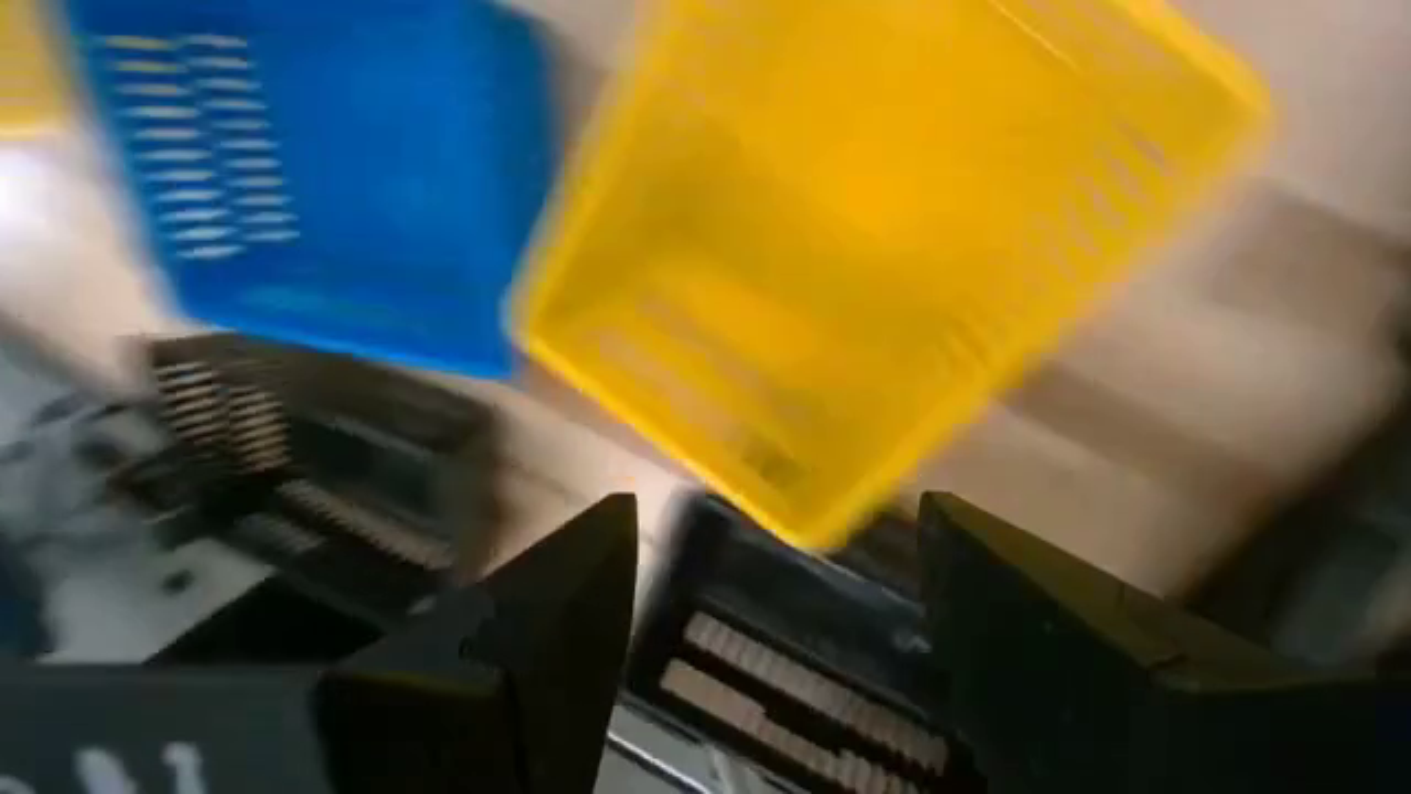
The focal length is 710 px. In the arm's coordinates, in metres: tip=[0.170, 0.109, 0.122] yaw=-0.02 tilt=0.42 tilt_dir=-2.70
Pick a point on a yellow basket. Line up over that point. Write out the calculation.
Yellow basket: pixel (878, 175)
Going straight down, the gripper lands at: (909, 258)
Gap right in the picture ≈ -0.011 m
Gap up in the picture ≈ 0.023 m
Picture right, in the arm's axes = (cos(yaw), sin(yaw)) = (cos(-0.02), sin(-0.02)) = (1.000, -0.020)
Picture up, in the arm's axes = (-sin(yaw), cos(yaw)) = (0.020, 1.000)
Move = gap right * picture right + gap up * picture up = -0.011 * (1.000, -0.020) + 0.023 * (0.020, 1.000) = (-0.011, 0.023) m
New position = tip + move = (0.170, 0.109) + (-0.011, 0.023) = (0.159, 0.132) m
Length of the move = sqrt((-0.011)^2 + 0.023^2) = 0.025 m
Lined up to begin with (within 0.02 m)? 0.025 >= 0.02, so no
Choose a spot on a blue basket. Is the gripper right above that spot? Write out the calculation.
Blue basket: pixel (331, 133)
Going straight down, the gripper lands at: (909, 258)
Gap right in the picture ≈ -0.211 m
Gap up in the picture ≈ 0.022 m
Picture right, in the arm's axes = (cos(yaw), sin(yaw)) = (cos(-0.02), sin(-0.02)) = (1.000, -0.020)
Picture up, in the arm's axes = (-sin(yaw), cos(yaw)) = (0.020, 1.000)
Move = gap right * picture right + gap up * picture up = -0.211 * (1.000, -0.020) + 0.022 * (0.020, 1.000) = (-0.211, 0.026) m
New position = tip + move = (0.170, 0.109) + (-0.211, 0.026) = (-0.041, 0.135) m
Length of the move = sqrt((-0.211)^2 + 0.026^2) = 0.213 m
Lined up (within 0.02 m)? 0.213 >= 0.02, so no
